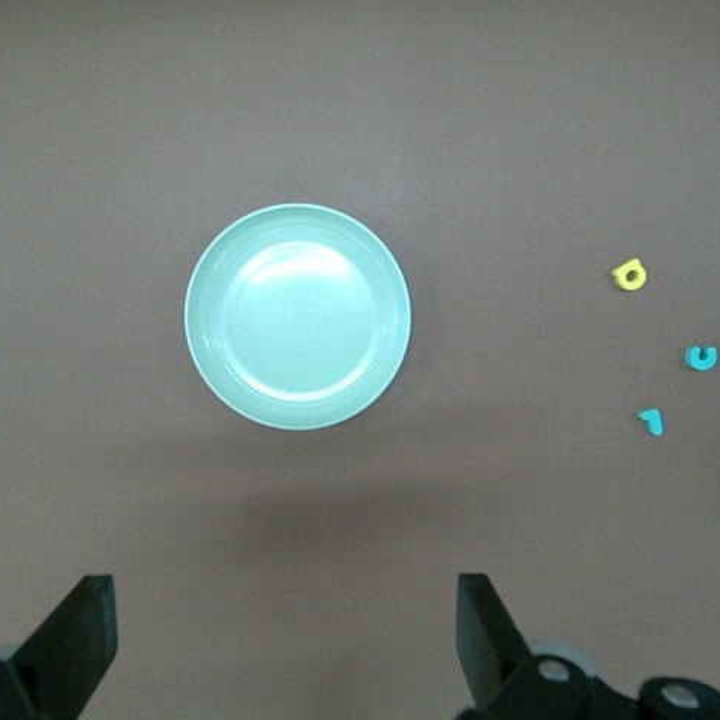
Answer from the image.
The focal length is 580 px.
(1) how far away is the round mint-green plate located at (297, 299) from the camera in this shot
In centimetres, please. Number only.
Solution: 52.4
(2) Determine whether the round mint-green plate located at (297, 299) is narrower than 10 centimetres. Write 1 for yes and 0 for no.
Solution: 0
